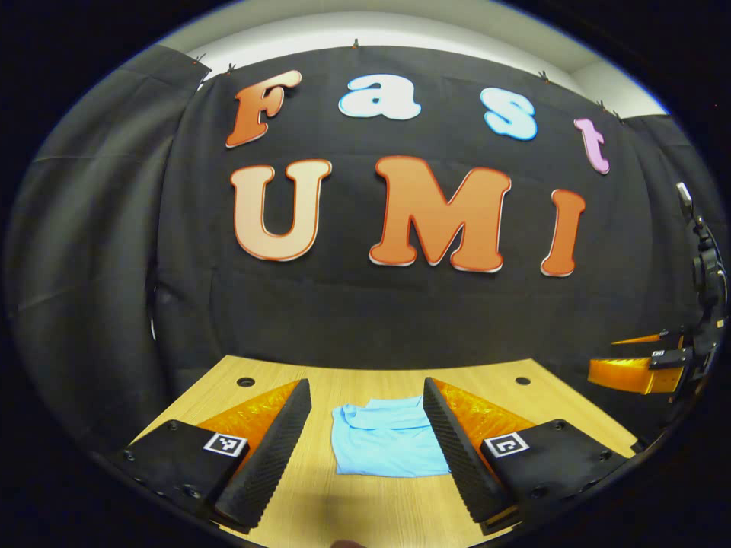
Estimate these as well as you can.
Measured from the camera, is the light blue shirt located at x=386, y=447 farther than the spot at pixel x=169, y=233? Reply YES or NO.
NO
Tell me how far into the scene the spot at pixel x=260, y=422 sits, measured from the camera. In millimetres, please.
roughly 87 millimetres
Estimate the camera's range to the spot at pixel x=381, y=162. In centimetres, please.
roughly 54.1 centimetres
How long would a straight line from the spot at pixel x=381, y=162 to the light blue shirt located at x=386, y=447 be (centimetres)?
roughly 70.9 centimetres
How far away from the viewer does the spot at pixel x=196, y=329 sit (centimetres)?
roughly 65.3 centimetres
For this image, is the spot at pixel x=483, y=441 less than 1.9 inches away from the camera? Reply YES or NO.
NO
